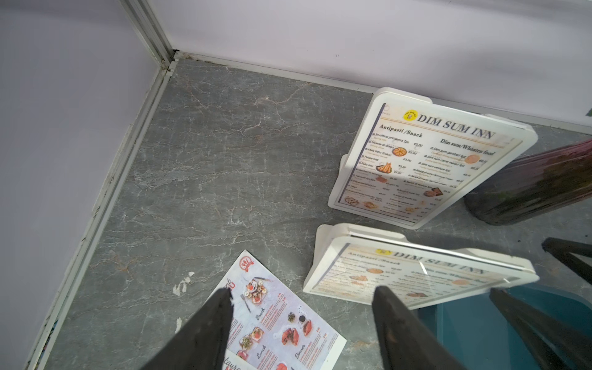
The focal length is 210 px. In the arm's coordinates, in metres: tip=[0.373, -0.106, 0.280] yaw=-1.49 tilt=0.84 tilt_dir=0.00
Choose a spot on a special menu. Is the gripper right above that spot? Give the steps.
Special menu: at (276, 320)
Spot straight below the gripper: (283, 277)
Offset right in the image: about -0.011 m
Offset up in the image: about -0.057 m
Image right, in the arm's axes = (cos(yaw), sin(yaw)) = (cos(-1.49), sin(-1.49)) = (0.081, -0.997)
Image up, in the arm's axes = (-sin(yaw), cos(yaw)) = (0.997, 0.081)
Move = offset right * image right + offset up * image up = -0.011 * (0.081, -0.997) + (-0.057) * (0.997, 0.081) = (-0.058, 0.006) m
Target = tip + move = (0.373, -0.106) + (-0.058, 0.006) = (0.315, -0.100) m
Length of the move = sqrt((-0.058)^2 + 0.006^2) = 0.058 m
Lined up (within 0.02 m)? 0.058 >= 0.02, so no
